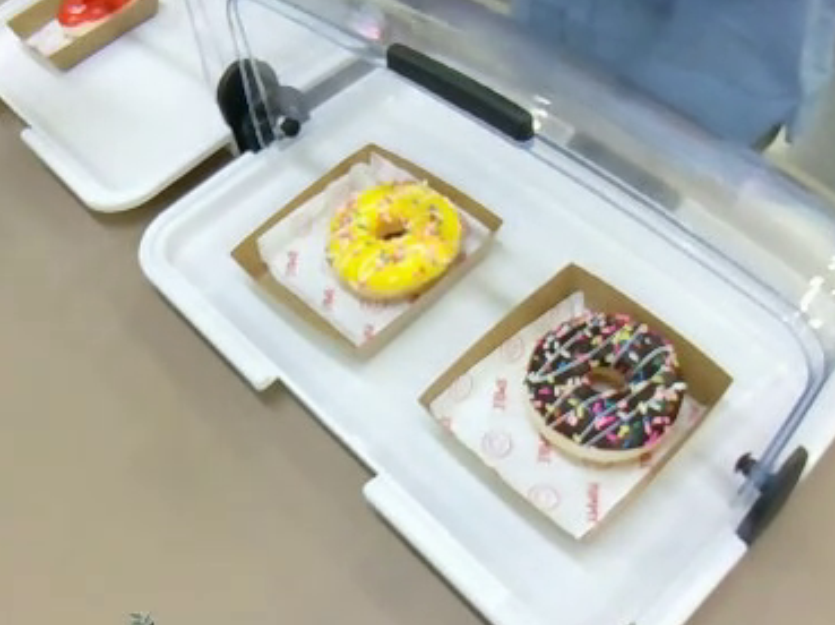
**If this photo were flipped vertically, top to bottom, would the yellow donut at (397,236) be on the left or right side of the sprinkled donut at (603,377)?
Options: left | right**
left

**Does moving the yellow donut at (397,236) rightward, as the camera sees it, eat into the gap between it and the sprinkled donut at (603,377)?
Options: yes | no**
yes

